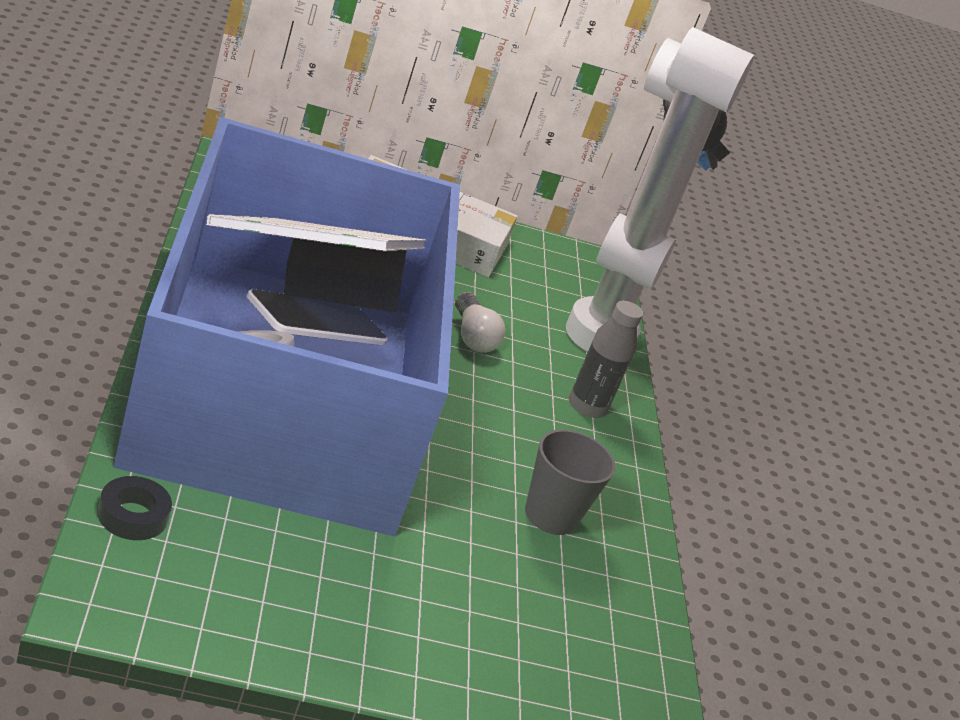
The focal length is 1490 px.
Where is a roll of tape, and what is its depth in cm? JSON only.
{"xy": [131, 520], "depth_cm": 125.4}
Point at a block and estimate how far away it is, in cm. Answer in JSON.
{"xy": [345, 274], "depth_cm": 144.8}
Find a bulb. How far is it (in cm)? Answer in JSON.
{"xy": [479, 324], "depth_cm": 162.4}
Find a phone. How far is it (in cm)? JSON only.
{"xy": [316, 318], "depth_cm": 145.2}
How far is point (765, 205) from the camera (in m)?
4.181
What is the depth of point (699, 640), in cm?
262.1
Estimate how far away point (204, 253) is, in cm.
163.0
